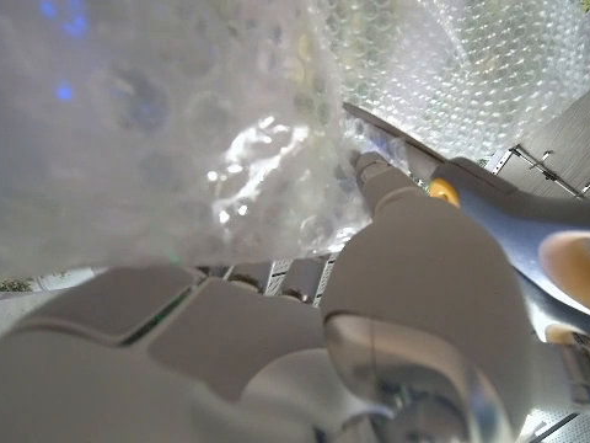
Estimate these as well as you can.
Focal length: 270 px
Q1. Which is at a greater distance from the camera, the point at (582,108) or the point at (524,183)?
A1. The point at (524,183).

Q2. what is distance of the point at (589,172) to the camera
In feet, please. Roughly is fine. Spell it out.
A2. Four feet.

Q3. How much is the distance from the point at (589,172) to the point at (582,108), in feet? Roughly is fine. Spell it out.
A3. One foot.

Q4. Range to the point at (531,169), in feet? Roughly is fine. Spell it out.
A4. Five feet.

